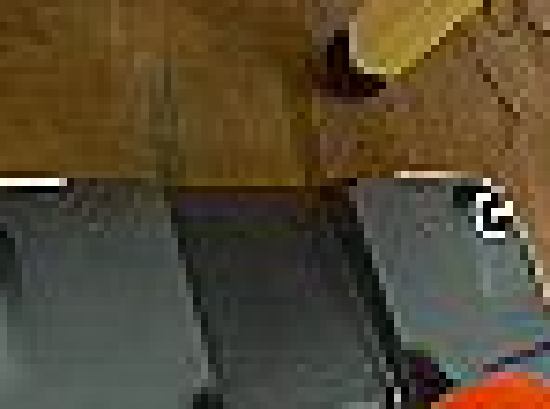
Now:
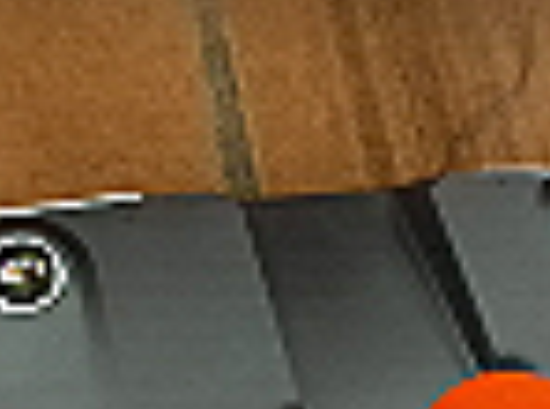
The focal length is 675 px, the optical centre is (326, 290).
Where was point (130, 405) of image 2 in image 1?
[46, 386]
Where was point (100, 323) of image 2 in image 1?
[18, 303]
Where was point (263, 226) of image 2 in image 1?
[187, 215]
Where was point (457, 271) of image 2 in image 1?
[368, 265]
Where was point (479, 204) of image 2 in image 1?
[396, 206]
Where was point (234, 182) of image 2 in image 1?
[160, 167]
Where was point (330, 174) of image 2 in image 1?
[257, 165]
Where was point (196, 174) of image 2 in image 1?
[123, 157]
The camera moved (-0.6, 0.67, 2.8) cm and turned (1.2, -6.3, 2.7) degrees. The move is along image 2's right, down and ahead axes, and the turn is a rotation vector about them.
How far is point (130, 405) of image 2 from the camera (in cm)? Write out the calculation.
In image 1: (46, 386)
Lens distortion: small
Without the rotation = (46, 386) rotated by (-1.2, 6.3, -2.7) degrees = (134, 408)
Parallax in x = 134 − 130 = 4 px, too small to triangulate
Estimated depth ≈ 45.1 cm
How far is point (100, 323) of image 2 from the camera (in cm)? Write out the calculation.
In image 1: (18, 303)
Lens distortion: small
Without the rotation = (18, 303) rotated by (-1.2, 6.3, -2.7) degrees = (105, 329)
Parallax in y = 329 − 323 = 6 px, too small to triangulate
Estimated depth ≈ 46.2 cm
